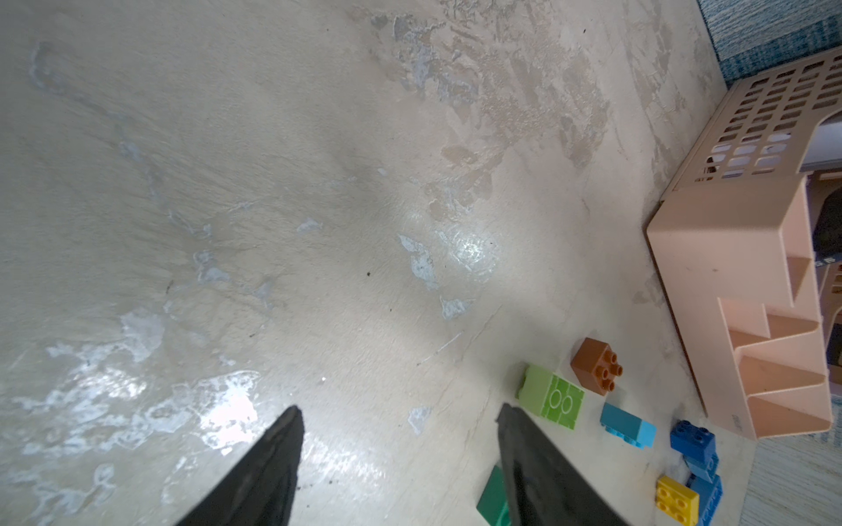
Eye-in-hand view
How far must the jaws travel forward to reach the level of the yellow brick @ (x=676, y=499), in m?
0.116 m
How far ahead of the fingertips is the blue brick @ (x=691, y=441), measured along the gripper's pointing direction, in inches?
5.9 in
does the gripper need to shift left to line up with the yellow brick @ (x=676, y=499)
Nope
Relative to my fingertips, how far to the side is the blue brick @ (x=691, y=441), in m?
0.329 m to the right
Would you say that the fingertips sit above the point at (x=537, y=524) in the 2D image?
Yep
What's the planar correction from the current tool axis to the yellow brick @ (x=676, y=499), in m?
0.302 m to the right, then 0.290 m down
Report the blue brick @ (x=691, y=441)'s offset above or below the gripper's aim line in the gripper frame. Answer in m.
0.246 m down
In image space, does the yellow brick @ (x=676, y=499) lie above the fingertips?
Nope
